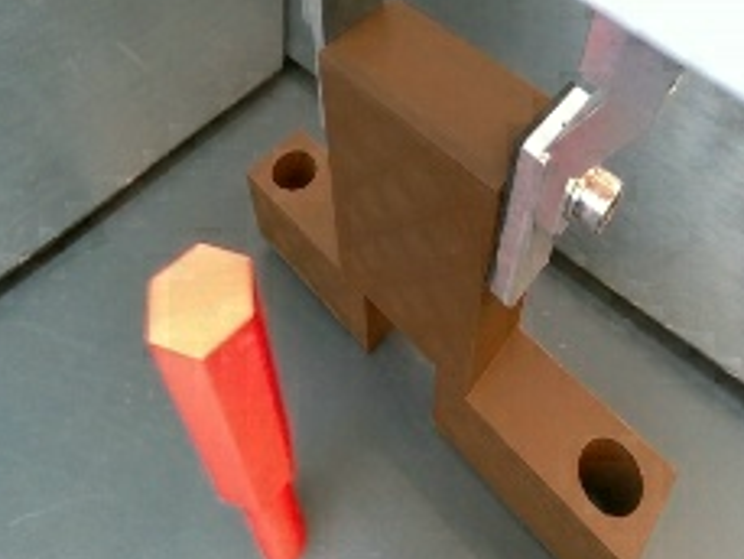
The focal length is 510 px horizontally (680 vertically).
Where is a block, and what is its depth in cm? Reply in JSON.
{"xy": [209, 342], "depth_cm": 9.6}
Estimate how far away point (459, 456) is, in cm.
19.1
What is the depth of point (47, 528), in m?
0.18
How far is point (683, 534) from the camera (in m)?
0.18
